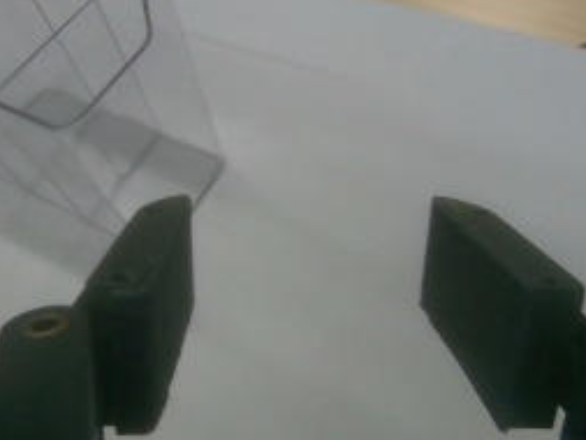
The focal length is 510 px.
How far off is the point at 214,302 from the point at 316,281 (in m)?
0.043

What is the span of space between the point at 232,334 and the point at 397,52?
0.171 meters

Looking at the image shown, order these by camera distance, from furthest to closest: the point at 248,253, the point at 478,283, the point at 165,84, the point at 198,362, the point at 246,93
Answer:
the point at 246,93
the point at 248,253
the point at 198,362
the point at 165,84
the point at 478,283

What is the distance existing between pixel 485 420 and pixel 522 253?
0.401ft

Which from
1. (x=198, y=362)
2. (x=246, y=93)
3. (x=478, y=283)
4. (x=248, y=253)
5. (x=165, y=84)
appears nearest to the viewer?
(x=478, y=283)

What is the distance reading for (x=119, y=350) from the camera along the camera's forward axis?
69mm

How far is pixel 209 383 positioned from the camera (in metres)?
0.191

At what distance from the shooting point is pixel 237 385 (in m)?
0.190

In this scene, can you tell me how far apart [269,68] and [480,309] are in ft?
0.711

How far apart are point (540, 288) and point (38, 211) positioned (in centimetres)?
22.9

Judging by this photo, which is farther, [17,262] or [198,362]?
[17,262]

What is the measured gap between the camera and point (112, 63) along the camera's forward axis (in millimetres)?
203

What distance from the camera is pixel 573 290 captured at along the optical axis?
0.228 ft

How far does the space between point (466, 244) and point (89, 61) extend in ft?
0.548

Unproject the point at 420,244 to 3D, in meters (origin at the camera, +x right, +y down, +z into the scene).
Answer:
(0.052, 0.010, 0.213)

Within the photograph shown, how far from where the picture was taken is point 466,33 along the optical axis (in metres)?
0.272

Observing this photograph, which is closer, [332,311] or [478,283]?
[478,283]

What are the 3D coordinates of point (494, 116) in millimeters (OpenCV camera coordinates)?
(95, -49, 242)

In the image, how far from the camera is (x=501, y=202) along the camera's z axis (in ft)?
0.719

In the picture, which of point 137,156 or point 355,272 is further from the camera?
point 355,272

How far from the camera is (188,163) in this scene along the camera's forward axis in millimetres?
210

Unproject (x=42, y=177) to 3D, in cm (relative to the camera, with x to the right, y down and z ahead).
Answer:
(-10.3, -1.8, 19.9)

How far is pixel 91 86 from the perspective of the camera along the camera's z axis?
198 millimetres
